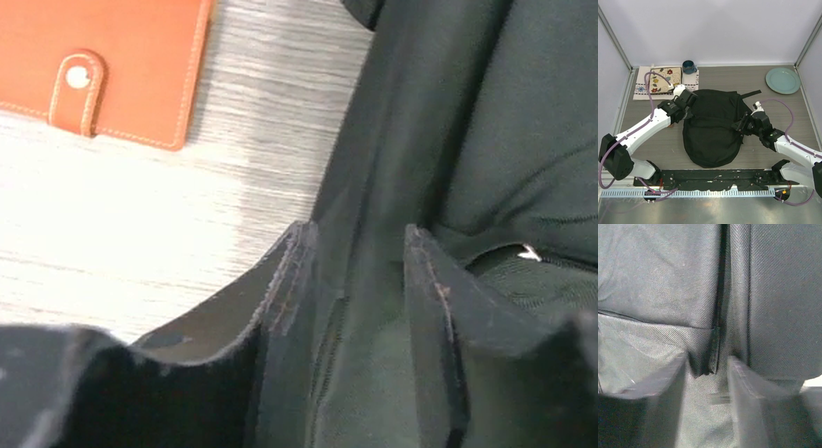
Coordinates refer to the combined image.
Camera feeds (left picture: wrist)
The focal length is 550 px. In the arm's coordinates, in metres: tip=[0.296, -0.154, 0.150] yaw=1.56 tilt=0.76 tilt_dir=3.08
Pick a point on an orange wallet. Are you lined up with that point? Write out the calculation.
Orange wallet: at (91, 41)
Where the gripper would land, going straight down: (357, 213)
Gap right in the image ≈ -0.121 m
Gap up in the image ≈ 0.065 m
Image right, in the arm's axes = (cos(yaw), sin(yaw)) = (cos(1.56), sin(1.56)) = (0.011, 1.000)
Image up, in the arm's axes = (-sin(yaw), cos(yaw)) = (-1.000, 0.011)
Move = gap right × image right + gap up × image up = -0.121 × (0.011, 1.000) + 0.065 × (-1.000, 0.011) = (-0.066, -0.120) m
Goal = tip + move = (0.296, -0.154) + (-0.066, -0.120) = (0.230, -0.274) m
Length of the move = √((-0.066)² + (-0.120)²) = 0.137 m
Lined up (within 0.02 m)? 0.137 ≥ 0.02, so no
